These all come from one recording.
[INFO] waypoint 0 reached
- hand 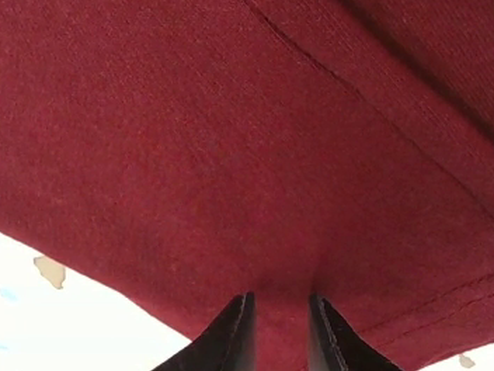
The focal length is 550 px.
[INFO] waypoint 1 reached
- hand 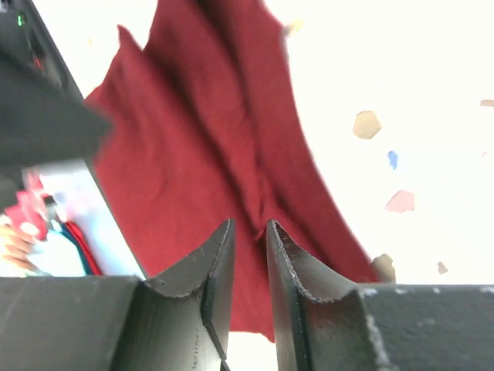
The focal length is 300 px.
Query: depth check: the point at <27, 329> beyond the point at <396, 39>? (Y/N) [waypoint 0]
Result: Y
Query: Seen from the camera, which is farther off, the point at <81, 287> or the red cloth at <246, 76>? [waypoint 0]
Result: the point at <81, 287>
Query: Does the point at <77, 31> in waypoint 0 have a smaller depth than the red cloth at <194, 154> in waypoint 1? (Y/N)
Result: Y
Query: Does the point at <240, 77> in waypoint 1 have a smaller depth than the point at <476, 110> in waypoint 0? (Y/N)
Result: N
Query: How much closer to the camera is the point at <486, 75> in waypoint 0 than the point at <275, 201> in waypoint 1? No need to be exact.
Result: 98 mm
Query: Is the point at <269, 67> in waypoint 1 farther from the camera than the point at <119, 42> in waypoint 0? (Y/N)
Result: Y
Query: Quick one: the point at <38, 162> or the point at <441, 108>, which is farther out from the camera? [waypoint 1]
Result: the point at <38, 162>
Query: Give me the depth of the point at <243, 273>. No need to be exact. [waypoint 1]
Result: 227 mm
